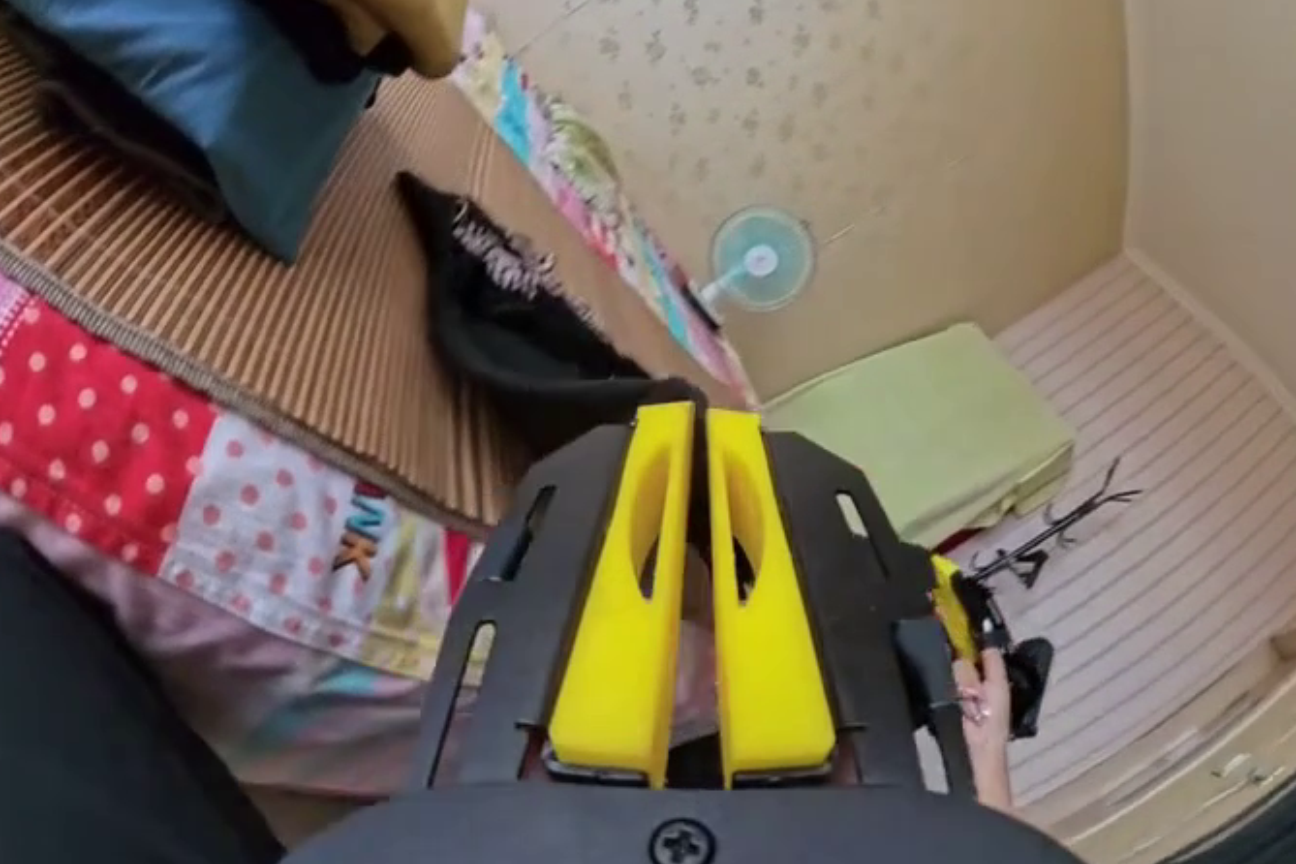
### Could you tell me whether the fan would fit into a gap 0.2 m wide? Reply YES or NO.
NO

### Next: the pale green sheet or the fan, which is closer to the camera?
the fan

